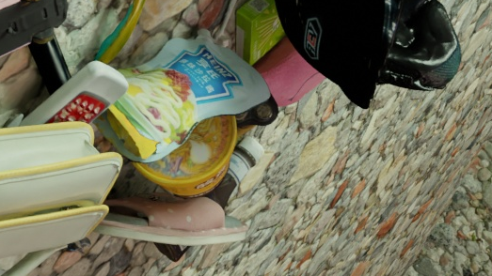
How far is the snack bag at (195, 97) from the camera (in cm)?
85.5
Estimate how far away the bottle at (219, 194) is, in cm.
116.3
